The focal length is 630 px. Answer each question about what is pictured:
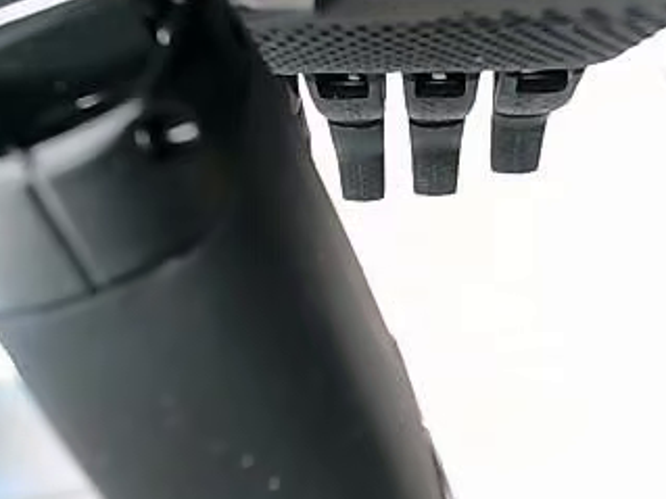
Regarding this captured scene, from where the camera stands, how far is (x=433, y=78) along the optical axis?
0.12 m

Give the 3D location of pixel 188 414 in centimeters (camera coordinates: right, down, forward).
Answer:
(-1.6, 1.8, 7.1)

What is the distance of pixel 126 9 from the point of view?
2.17 inches

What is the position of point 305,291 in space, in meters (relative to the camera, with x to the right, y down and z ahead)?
(-0.003, 0.005, 0.072)

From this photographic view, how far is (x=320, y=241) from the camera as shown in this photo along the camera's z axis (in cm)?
7.4

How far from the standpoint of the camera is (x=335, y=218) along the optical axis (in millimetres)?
78

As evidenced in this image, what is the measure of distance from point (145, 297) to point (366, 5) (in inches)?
1.50

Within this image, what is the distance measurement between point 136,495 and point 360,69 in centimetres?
6.3

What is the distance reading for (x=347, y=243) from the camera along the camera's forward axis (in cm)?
8.1

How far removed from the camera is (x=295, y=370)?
7.4 cm

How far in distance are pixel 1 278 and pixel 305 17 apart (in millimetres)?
42

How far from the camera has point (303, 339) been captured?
7.3 cm

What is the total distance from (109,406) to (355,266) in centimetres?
3.4

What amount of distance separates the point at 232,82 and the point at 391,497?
2.61 inches

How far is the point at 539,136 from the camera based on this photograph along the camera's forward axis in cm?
14.3

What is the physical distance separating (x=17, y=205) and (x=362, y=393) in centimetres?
4.8

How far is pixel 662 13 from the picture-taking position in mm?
67

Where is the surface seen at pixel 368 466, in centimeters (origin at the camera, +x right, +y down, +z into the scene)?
(0.5, 3.1, 9.0)
